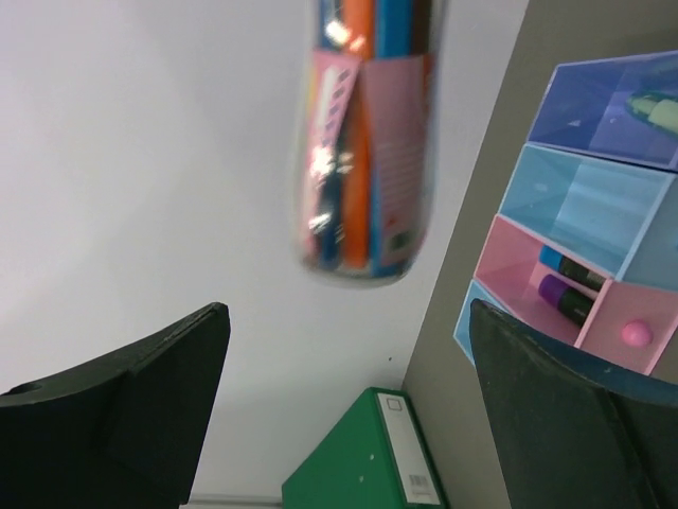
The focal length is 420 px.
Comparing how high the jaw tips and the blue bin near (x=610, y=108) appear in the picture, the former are lower.
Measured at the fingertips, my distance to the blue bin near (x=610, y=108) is 0.389 m.
